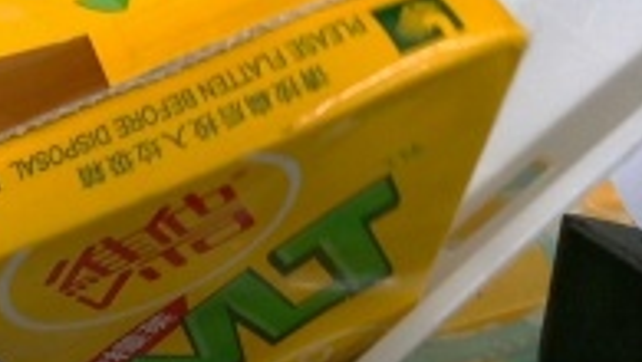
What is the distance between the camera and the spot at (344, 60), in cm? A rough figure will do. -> Approximately 7 centimeters.
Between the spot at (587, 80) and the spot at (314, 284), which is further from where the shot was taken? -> the spot at (587, 80)
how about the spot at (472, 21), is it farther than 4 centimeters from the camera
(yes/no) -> yes
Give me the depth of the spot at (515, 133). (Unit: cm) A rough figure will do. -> Estimated at 19 centimeters.
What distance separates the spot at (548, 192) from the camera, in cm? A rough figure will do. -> The depth is 14 centimeters.
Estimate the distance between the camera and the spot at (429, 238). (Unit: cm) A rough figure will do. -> I'd estimate 11 centimeters.
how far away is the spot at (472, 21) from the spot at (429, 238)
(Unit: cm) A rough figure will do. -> I'd say 4 centimeters.
